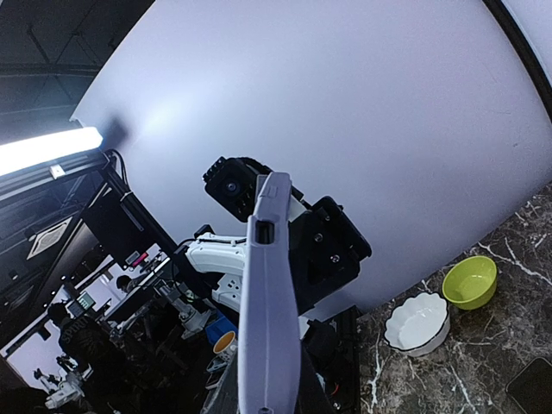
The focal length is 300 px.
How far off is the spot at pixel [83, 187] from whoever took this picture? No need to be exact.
about 417 centimeters
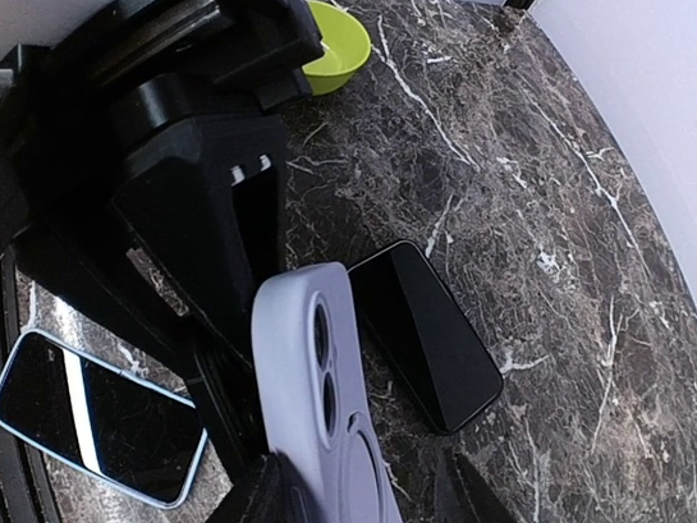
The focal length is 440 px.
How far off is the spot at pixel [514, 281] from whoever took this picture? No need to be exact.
about 38 centimeters
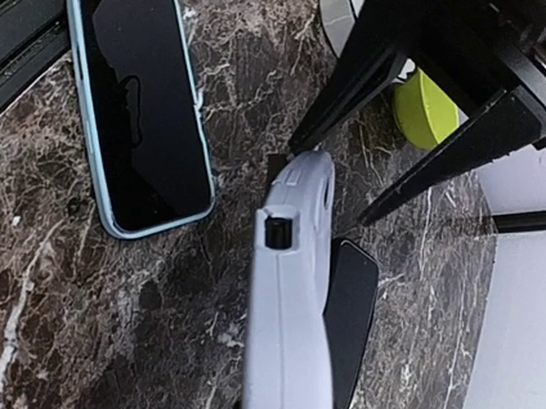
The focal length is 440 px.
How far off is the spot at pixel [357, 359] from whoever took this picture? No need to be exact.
about 37 centimeters
